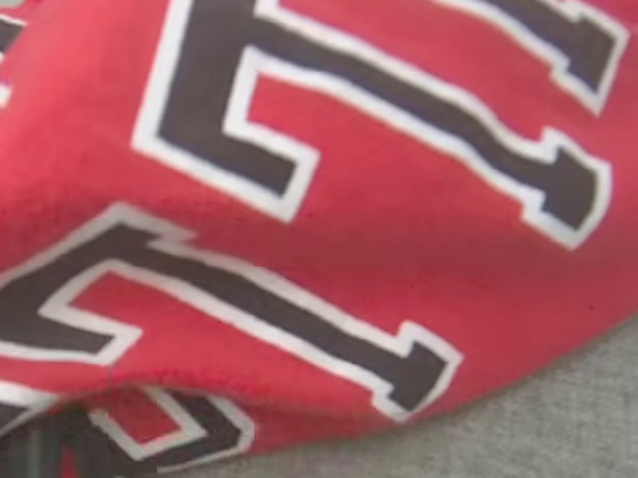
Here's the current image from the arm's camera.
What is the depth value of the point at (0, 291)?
8.6 centimeters
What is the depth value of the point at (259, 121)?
9.9 centimeters
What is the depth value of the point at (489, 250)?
11.5 centimeters
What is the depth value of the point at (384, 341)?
11.5 centimeters
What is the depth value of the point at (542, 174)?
11.7 centimeters
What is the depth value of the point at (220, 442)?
11.3 centimeters
